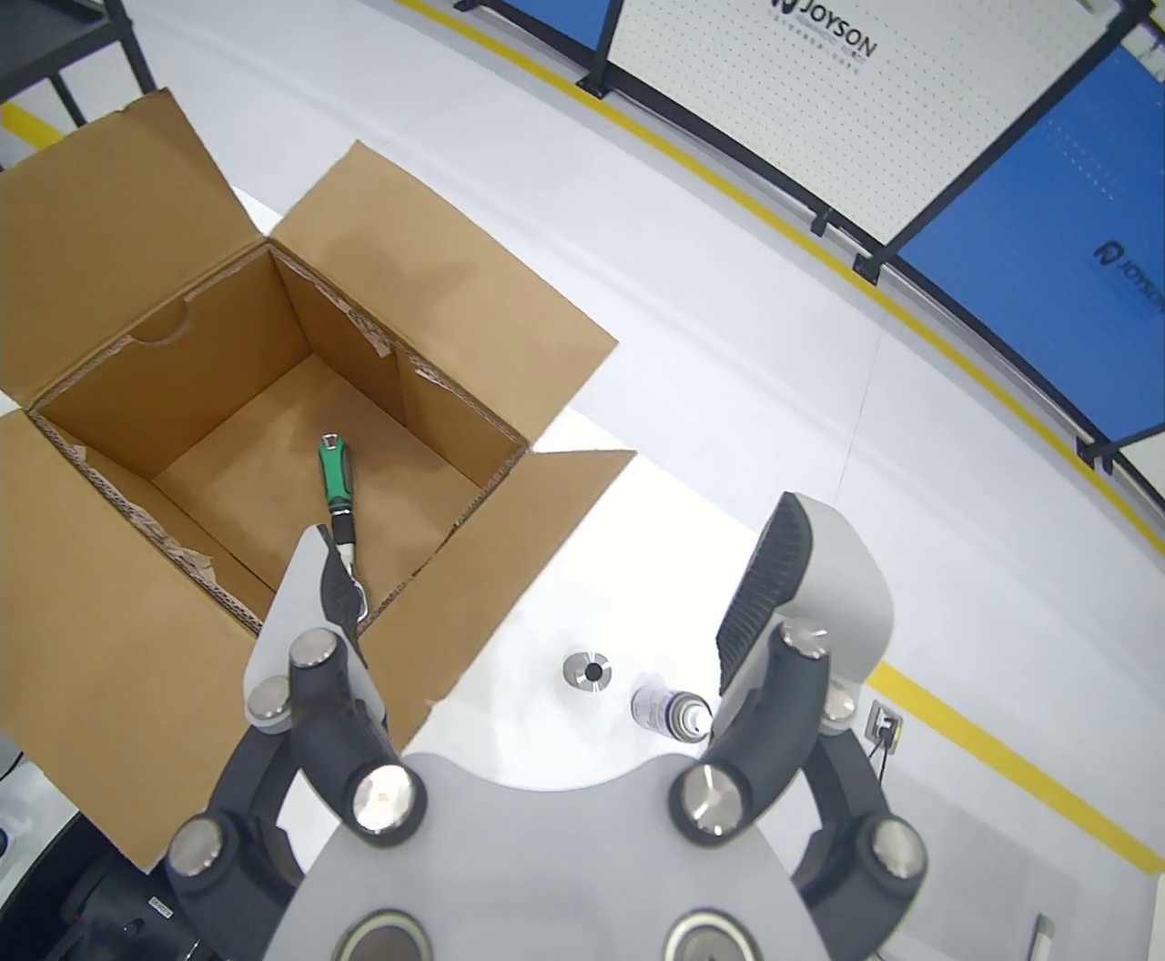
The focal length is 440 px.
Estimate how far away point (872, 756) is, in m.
1.083
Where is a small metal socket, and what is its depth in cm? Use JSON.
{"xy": [592, 672], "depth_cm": 42.9}
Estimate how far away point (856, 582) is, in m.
0.080
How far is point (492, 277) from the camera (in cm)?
37.8
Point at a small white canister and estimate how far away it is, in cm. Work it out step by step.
Position in the image: (669, 708)
Edge pixels: (663, 736), (679, 690)
Size in pixels = √((679 − 663)² + (736 − 690)²) = 49 px
Actual size ≈ 4.5 cm
Depth = focal length × actual size ÷ size in pixels = 440 × 4.5 ÷ 49 = 40.4 cm
